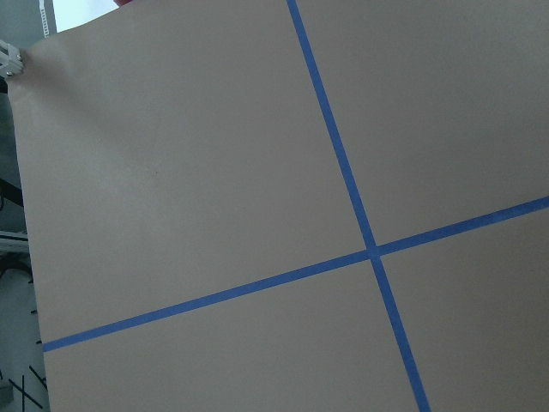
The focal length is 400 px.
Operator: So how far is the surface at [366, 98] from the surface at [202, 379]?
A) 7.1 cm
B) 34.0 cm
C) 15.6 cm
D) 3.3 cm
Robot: B
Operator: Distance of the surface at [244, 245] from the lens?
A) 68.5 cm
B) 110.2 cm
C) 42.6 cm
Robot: C
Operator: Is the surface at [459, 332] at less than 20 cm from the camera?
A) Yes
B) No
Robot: B
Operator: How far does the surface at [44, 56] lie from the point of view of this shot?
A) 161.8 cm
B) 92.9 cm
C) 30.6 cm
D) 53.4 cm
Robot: D
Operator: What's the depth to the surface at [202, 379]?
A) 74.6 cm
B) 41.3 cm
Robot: B
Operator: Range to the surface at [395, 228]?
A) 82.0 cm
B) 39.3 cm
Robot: B
